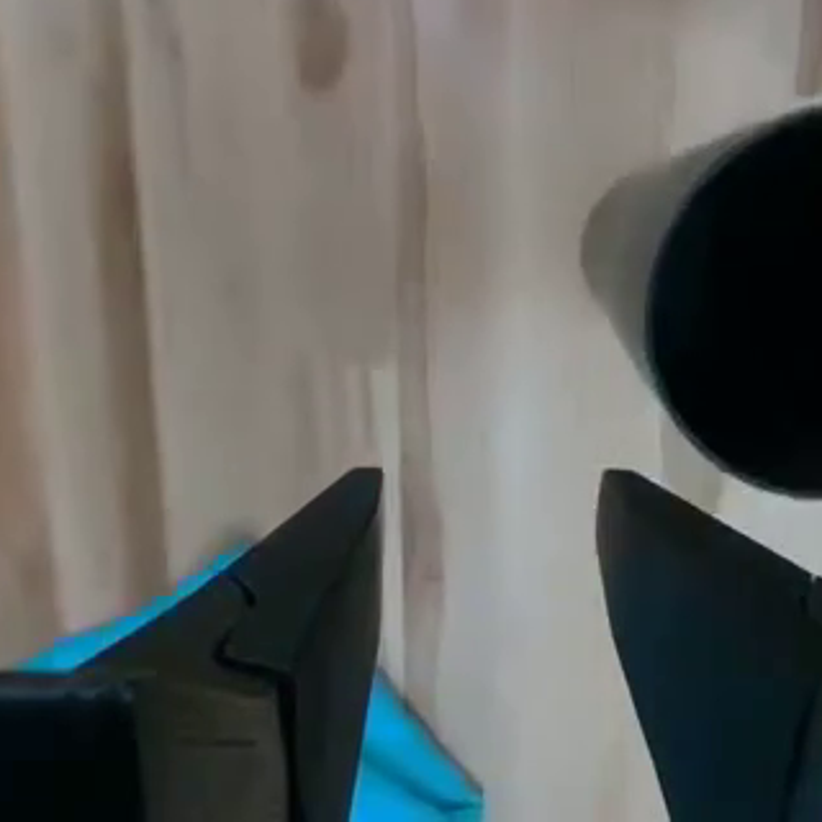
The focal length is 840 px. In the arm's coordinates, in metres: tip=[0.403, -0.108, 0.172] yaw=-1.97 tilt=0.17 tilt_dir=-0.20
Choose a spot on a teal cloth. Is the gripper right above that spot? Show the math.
Teal cloth: at (427, 771)
Where the gripper would land: (479, 324)
Offset right in the picture ≈ -0.020 m
Offset up in the picture ≈ -0.176 m
Picture right, in the arm's axes = (cos(yaw), sin(yaw)) = (cos(-1.97), sin(-1.97)) = (-0.389, -0.921)
Picture up, in the arm's axes = (-sin(yaw), cos(yaw)) = (0.921, -0.389)
Move = offset right · picture right + offset up · picture up = -0.020 · (-0.389, -0.921) + (-0.176) · (0.921, -0.389) = (-0.154, 0.087) m
New position = tip + move = (0.403, -0.108) + (-0.154, 0.087) = (0.249, -0.021) m
Length of the move = √((-0.154)² + 0.087²) = 0.177 m
Lined up (within 0.02 m)? 0.177 ≥ 0.02, so no
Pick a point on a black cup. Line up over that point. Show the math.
Black cup: at (751, 273)
Where the gripper would land: (479, 324)
Offset right in the picture ≈ 0.090 m
Offset up in the picture ≈ 0.017 m
Picture right, in the arm's axes = (cos(yaw), sin(yaw)) = (cos(-1.97), sin(-1.97)) = (-0.389, -0.921)
Picture up, in the arm's axes = (-sin(yaw), cos(yaw)) = (0.921, -0.389)
Move = offset right · picture right + offset up · picture up = 0.090 · (-0.389, -0.921) + 0.017 · (0.921, -0.389) = (-0.019, -0.090) m
New position = tip + move = (0.403, -0.108) + (-0.019, -0.090) = (0.384, -0.198) m
Length of the move = √((-0.019)² + (-0.090)²) = 0.092 m
Already lined up (within 0.02 m)? 0.092 ≥ 0.02, so no
